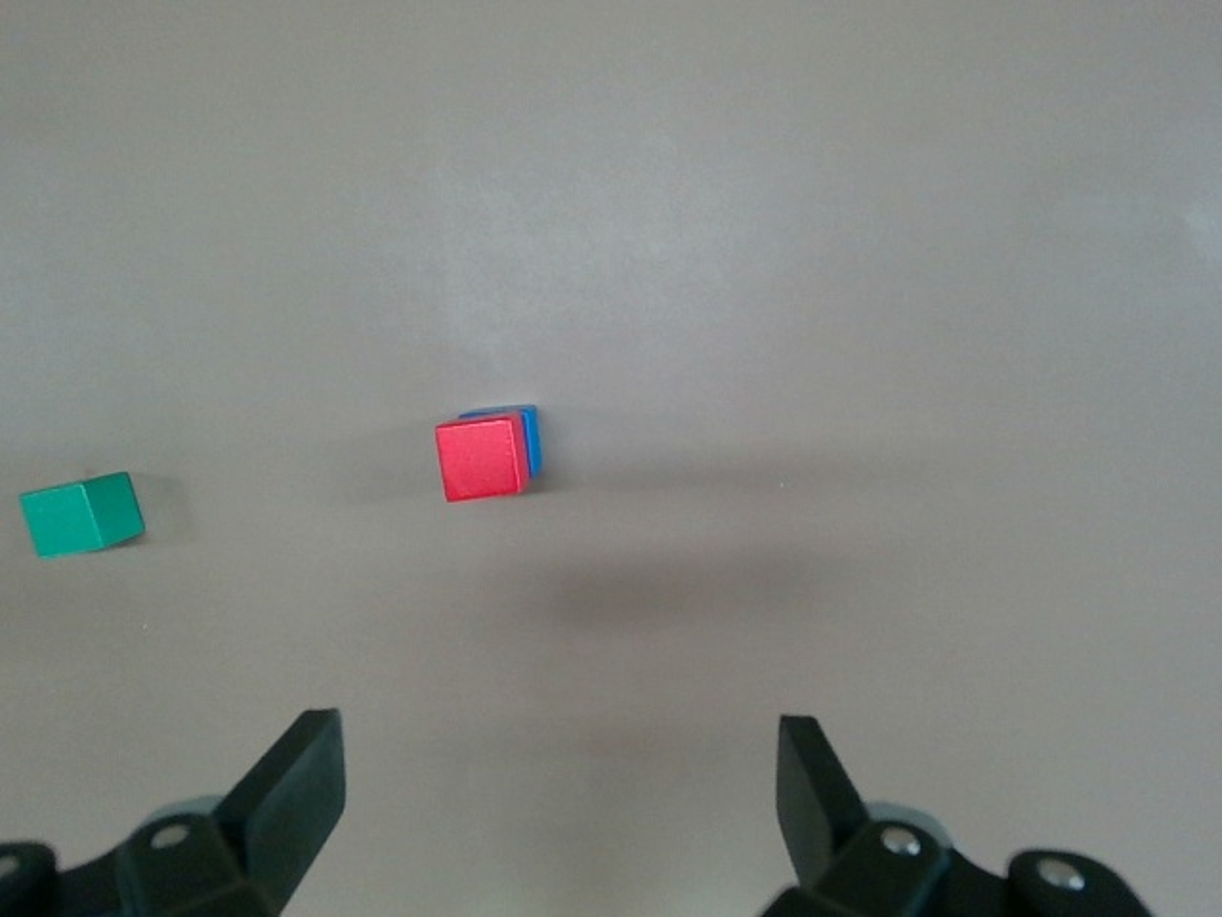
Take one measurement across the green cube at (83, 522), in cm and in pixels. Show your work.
Physical size ≈ 5.1 cm
Opposite edges: (75, 482), (90, 551)
Size in pixels = √((90 - 75)² + (551 - 482)²) = 71 px
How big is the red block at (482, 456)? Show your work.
Physical size ≈ 5.4 cm
Opposite edges: (440, 462), (526, 451)
Size in pixels = √((526 - 440)² + (462 - 451)²) = 87 px
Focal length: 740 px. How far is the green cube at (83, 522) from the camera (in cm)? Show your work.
Depth = focal length · physical size / size in pixels = 740 · 5.1 / 71 = 53.2 cm
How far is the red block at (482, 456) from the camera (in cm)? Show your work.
Depth = focal length · physical size / size in pixels = 740 · 5.4 / 87 = 45.9 cm
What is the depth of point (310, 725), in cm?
14.0
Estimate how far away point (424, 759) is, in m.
0.602
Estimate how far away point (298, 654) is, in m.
0.590
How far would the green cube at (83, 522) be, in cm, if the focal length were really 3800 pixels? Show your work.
Depth = focal length · physical size / size in pixels = 3800 · 5.1 / 71 = 273.0 cm
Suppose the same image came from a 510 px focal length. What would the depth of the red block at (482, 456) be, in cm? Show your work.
Depth = focal length · physical size / size in pixels = 510 · 5.4 / 87 = 31.7 cm
